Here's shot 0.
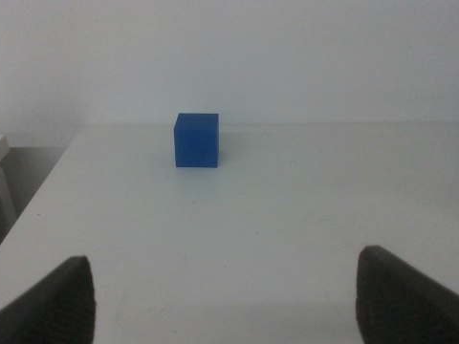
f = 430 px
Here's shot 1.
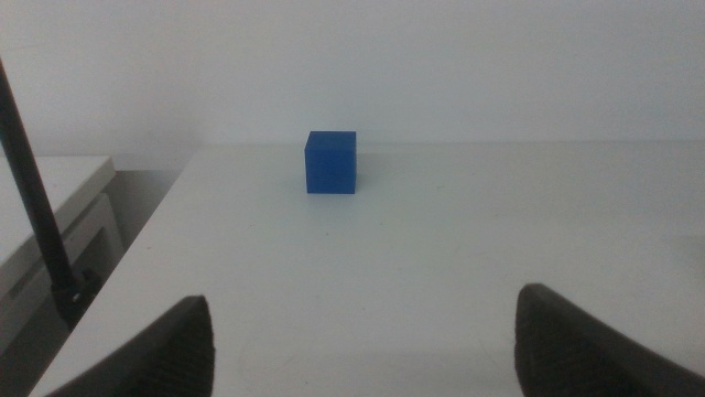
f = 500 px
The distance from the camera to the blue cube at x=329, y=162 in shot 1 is 514 millimeters.
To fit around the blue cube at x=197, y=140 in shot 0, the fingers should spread 52 millimeters.
